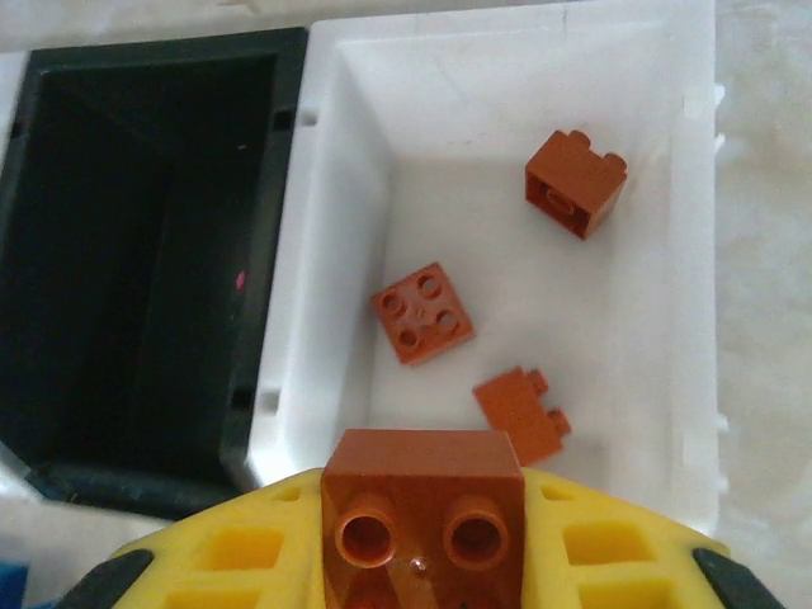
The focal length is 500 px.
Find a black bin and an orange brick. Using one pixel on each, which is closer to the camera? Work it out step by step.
Black bin: at (142, 183), depth ≈ 23.9 cm
Orange brick: at (421, 311), depth ≈ 19.4 cm
Compare the depths: 19.4 < 23.9
Closer: orange brick
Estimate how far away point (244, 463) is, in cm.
14.6
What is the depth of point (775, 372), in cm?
18.4
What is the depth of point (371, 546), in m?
0.072
